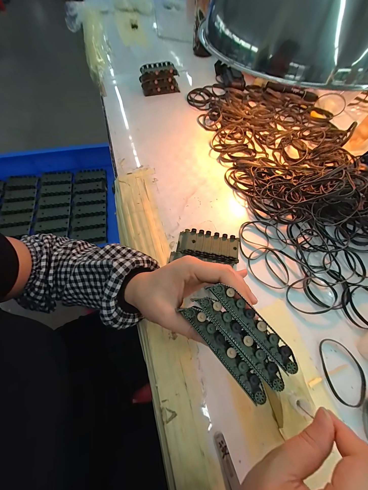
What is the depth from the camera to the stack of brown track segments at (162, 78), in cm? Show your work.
Edge pixels: (140, 76), (178, 75)
Physical size across the line of sight ≈ 10.3 cm
Apparent size = √((178 − 140)² + (76 − 75)²) = 38 px
Focal length ≈ 190 px
Depth = focal length × physical size ÷ apparent size = 190 × 10.3 ÷ 38 = 51.5 cm
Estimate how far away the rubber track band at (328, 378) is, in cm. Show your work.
Edge pixels: (327, 338), (358, 408)
Physical size across the line of sight ≈ 9.3 cm
Apparent size = √((358 − 327)² + (408 − 338)²) = 77 px
Depth = focal length × physical size ÷ apparent size = 190 × 9.3 ÷ 77 = 22.9 cm
